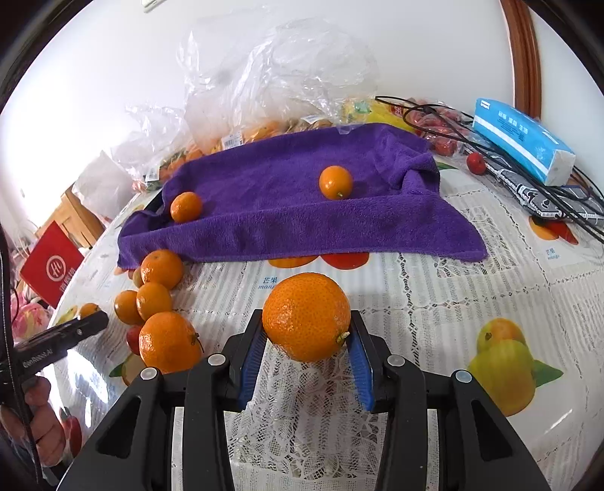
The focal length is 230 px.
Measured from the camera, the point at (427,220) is 14 cm away.
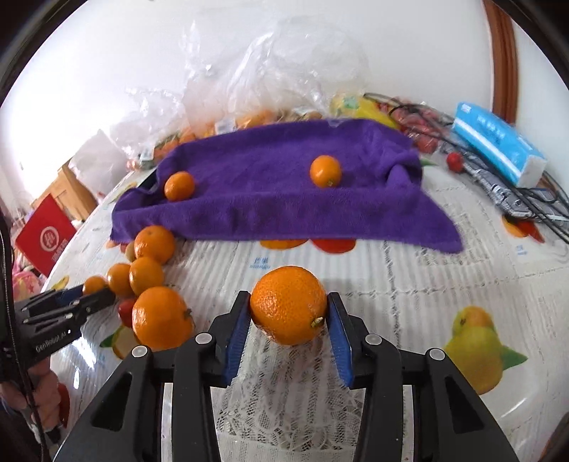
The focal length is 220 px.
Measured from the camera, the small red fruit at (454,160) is 21 cm away.
